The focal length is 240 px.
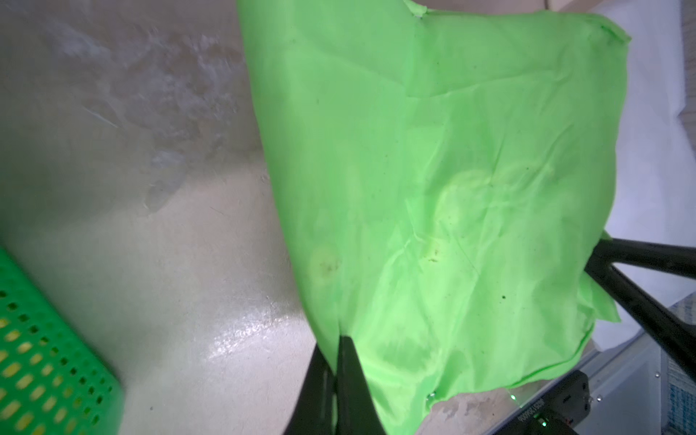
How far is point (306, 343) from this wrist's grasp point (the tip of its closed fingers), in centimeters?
13.0

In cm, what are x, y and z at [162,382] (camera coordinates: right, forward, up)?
(-13.1, 17.9, -11.7)

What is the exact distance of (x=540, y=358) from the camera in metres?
0.166

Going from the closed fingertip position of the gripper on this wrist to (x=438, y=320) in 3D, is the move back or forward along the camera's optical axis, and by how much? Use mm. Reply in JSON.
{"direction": "forward", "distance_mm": 44}

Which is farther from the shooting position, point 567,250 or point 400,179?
point 567,250

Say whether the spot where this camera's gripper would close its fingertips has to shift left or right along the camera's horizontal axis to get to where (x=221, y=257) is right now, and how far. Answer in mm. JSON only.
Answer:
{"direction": "left", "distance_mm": 88}

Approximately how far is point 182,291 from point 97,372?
6.5cm

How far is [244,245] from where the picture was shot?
0.602 feet

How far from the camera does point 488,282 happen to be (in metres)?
0.149

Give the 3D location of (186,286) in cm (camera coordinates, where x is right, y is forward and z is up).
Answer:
(-11.1, 17.5, -5.0)

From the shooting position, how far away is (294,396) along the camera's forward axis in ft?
0.699

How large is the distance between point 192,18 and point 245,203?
116 mm

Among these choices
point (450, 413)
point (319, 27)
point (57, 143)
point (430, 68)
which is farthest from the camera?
point (450, 413)

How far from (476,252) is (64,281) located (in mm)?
257

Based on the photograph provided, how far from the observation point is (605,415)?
0.371 metres

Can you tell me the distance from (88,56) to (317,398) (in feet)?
0.690

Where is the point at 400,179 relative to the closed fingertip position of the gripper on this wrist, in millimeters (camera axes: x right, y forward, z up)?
(28, 22, 65)

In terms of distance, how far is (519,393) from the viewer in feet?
1.027

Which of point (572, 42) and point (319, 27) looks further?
point (572, 42)

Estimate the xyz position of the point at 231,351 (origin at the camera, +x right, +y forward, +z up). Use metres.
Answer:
(-0.086, 0.191, -0.102)

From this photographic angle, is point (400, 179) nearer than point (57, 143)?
Yes

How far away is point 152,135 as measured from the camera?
0.157 m

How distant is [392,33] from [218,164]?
13.4 centimetres

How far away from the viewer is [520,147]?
5.47 inches

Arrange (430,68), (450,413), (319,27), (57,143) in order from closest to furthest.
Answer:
(319,27), (430,68), (57,143), (450,413)

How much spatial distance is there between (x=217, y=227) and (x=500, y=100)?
19.3 centimetres

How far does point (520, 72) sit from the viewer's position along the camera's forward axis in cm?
13.2
